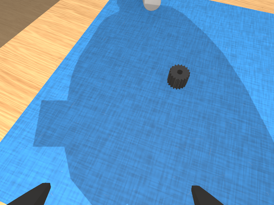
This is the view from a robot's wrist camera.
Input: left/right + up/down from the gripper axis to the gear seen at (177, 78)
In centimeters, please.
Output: 5.4 to the right, 3.8 up
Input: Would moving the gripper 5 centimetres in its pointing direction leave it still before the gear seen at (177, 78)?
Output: Yes.
